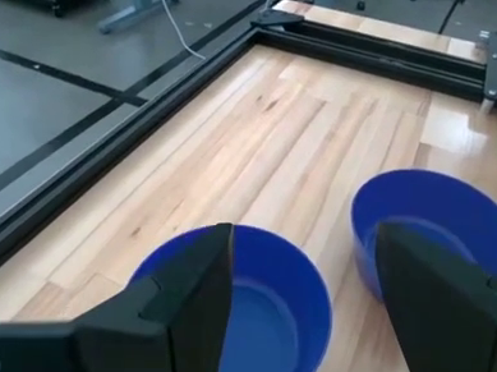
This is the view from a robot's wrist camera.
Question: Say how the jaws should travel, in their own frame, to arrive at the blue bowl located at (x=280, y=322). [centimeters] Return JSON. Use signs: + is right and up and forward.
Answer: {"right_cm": -0.4, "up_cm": -13.3, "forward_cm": 12.9}

